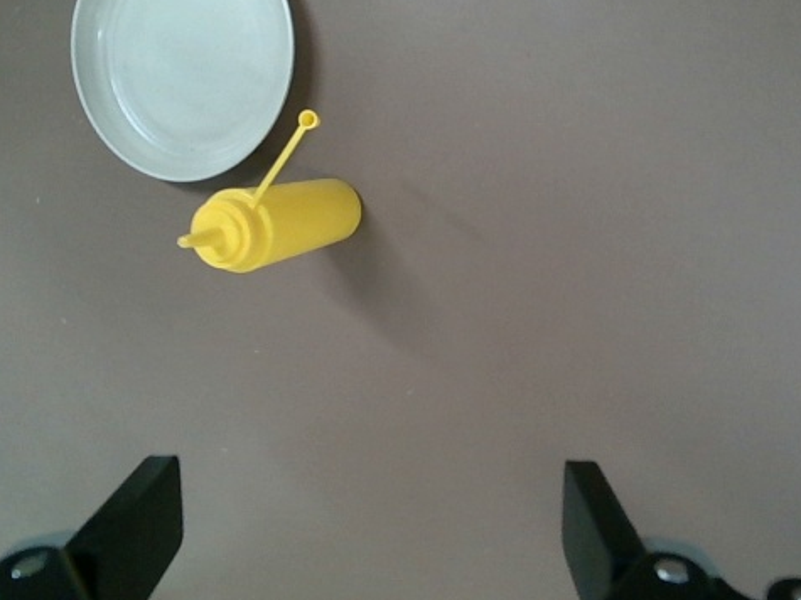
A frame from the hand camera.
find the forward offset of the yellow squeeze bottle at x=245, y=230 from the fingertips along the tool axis 7.7 inches forward.
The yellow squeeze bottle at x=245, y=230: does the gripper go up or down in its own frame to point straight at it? Up.
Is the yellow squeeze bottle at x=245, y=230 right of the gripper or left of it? Left!
